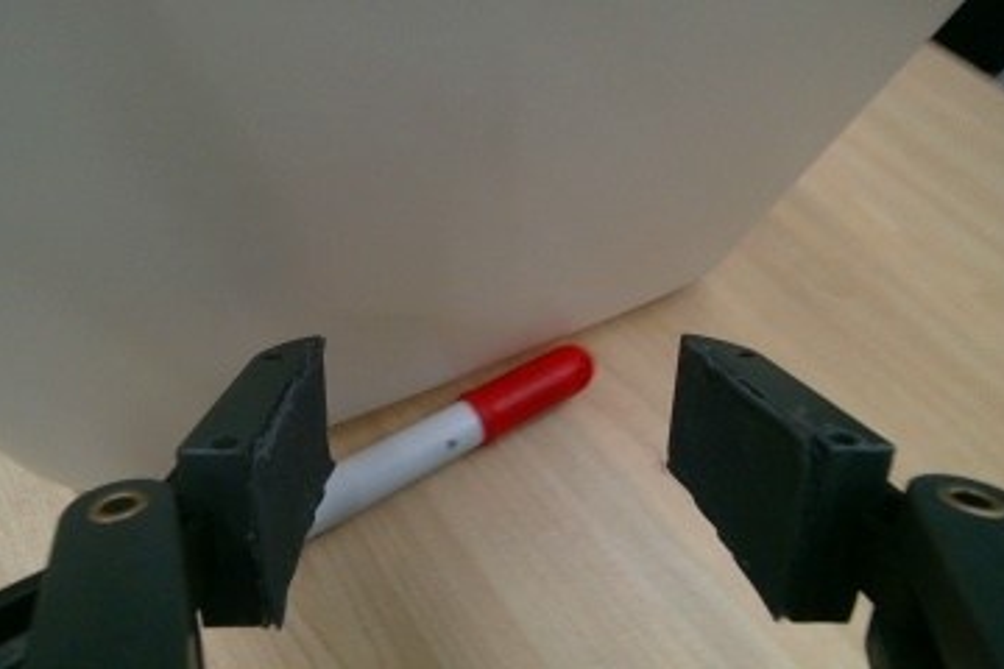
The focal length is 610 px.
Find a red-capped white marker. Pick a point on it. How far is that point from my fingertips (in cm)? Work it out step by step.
Where the fingertips would meet: at (496, 369), depth: about 11.2 cm
Red-capped white marker: at (503, 402), depth: about 17.9 cm
Forward = object depth - fingertip depth = 17.9 - 11.2 = 6.7 cm
Right of the fingertips: about 0.7 cm
Down from the fingertips: about 1.4 cm
Total distance = sqrt(forward^2 + right^2 + down^2) = sqrt(6.7^2 + 0.7^2 + 1.4^2) = 6.9 cm
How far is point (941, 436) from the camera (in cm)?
21.9
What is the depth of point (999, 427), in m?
0.226
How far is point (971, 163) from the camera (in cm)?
31.7
